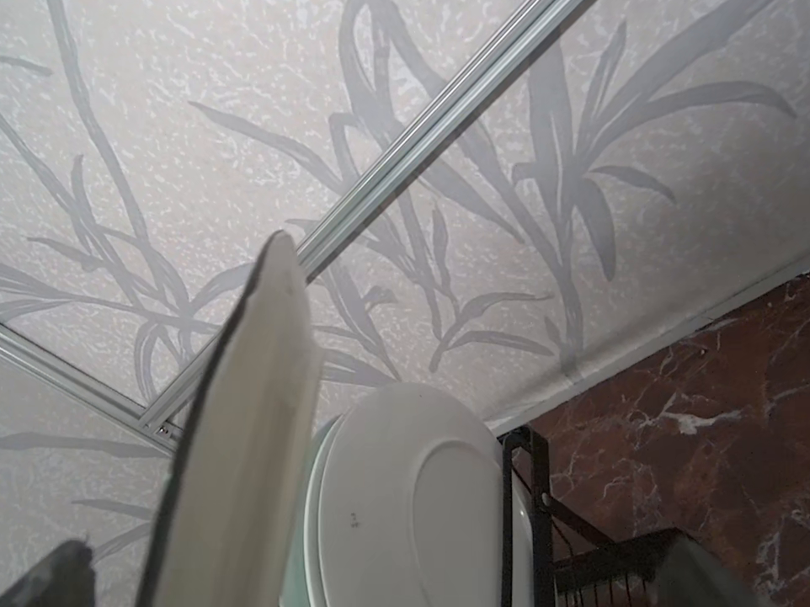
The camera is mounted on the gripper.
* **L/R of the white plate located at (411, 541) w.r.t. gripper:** right
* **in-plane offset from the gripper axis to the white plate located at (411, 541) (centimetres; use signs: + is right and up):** 1.9, -18.2
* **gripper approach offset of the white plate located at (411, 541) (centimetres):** 14.2
